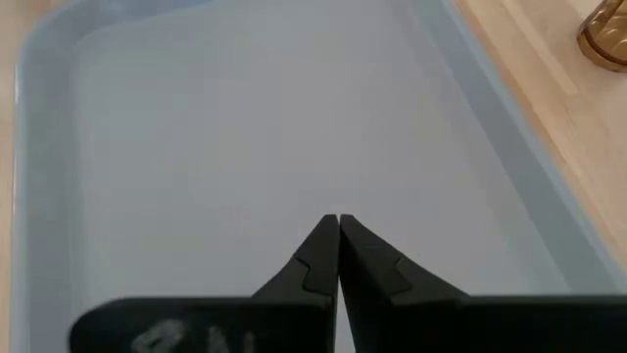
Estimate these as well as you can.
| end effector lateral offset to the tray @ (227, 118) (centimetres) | 7.8 left |
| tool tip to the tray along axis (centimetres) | 15.2 |
